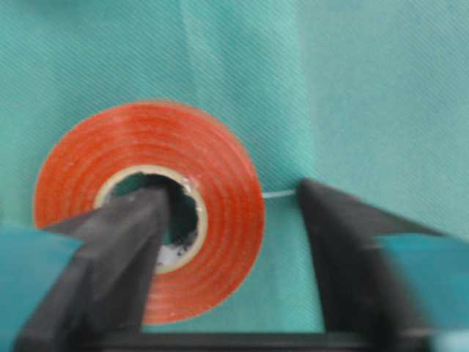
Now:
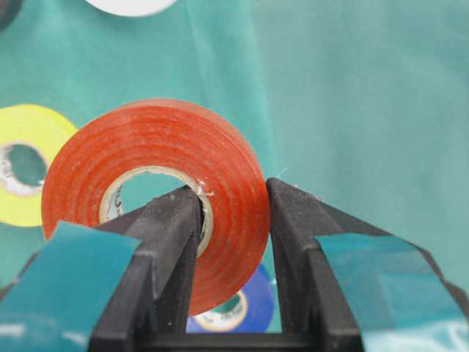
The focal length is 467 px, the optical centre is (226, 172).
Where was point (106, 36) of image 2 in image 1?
[17, 20]
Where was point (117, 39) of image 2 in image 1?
[38, 28]
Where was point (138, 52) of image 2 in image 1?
[77, 52]
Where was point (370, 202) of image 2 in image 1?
out of view
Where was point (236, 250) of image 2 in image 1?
moved
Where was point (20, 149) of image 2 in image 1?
out of view
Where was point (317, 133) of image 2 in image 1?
[397, 204]
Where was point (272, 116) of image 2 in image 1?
[321, 174]
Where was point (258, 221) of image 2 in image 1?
moved
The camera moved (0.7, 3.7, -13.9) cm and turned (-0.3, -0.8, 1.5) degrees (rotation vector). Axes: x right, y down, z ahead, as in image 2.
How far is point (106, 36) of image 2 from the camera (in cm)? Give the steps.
In image 1: (17, 20)
Lens distortion: small
Without the rotation = (17, 20) rotated by (0.3, 0.8, -1.5) degrees = (21, 24)
Parallax in x = 21 - 106 = -85 px
Pixels from centre = 21 - 226 = -205 px
Depth = (focal length * move right - pixels from centre * move ahead) / parallax = (467 * 0.7 - (-205) * (-13.9)) / (-85) = (326.9 - 2849.5) / (-85) = -2522.6 / (-85) = 29.7 cm
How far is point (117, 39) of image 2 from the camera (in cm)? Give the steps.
In image 1: (38, 28)
Lens distortion: small
Without the rotation = (38, 28) rotated by (0.3, 0.8, -1.5) degrees = (42, 31)
Parallax in x = 42 - 117 = -75 px
Pixels from centre = 42 - 226 = -184 px
Depth = (focal length * move right - pixels from centre * move ahead) / parallax = (467 * 0.7 - (-184) * (-13.9)) / (-75) = (326.9 - 2557.6) / (-75) = -2230.7 / (-75) = 29.7 cm
